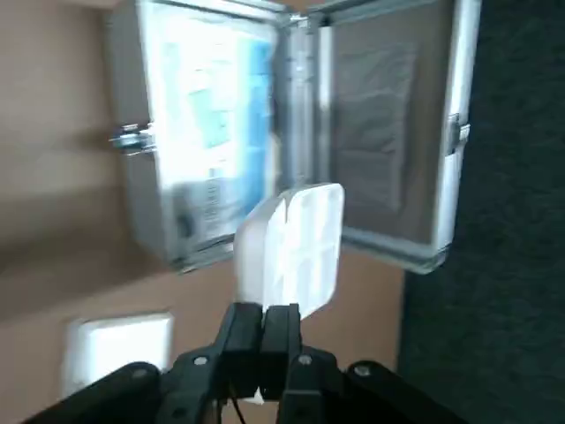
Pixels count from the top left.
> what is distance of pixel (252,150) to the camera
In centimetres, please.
37.9
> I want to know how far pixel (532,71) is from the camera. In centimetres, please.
63.5
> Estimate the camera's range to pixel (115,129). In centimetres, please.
36.7
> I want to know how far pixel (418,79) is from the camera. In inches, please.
12.1
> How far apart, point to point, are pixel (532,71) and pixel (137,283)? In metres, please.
0.766
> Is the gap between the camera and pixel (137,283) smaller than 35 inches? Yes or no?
yes
